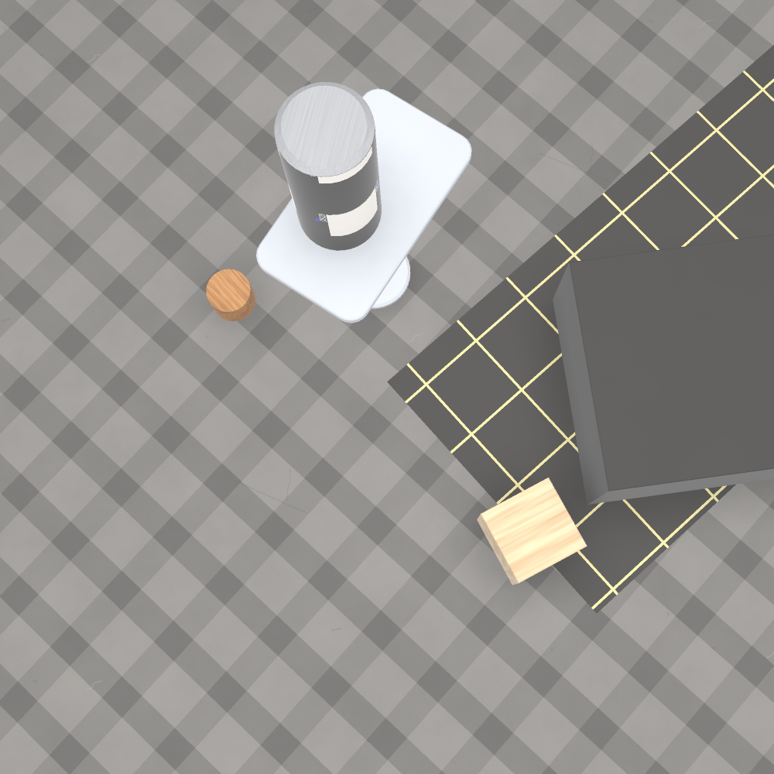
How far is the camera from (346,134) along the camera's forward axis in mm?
602

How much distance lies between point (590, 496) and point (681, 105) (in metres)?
0.32

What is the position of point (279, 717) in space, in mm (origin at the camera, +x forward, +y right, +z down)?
(831, -77, 238)

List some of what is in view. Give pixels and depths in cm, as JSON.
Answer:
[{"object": "can", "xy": [330, 163], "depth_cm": 59.9}]

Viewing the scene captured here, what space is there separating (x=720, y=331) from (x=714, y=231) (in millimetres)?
145

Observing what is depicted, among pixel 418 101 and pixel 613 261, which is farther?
pixel 418 101

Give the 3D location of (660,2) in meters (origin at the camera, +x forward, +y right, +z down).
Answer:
(0.931, 0.221, -0.310)

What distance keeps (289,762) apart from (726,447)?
377 millimetres

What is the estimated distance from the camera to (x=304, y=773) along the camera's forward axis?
0.82 metres

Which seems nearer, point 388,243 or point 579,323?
point 388,243

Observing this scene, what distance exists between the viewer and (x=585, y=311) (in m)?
0.78

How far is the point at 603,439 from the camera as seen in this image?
2.512 ft

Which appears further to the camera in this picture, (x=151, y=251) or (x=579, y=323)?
(x=151, y=251)

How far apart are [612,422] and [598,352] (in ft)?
0.16

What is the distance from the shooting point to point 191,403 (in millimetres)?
877

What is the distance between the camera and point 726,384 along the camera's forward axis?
0.77 metres

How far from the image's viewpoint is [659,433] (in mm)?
765

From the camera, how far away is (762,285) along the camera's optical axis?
78.3cm
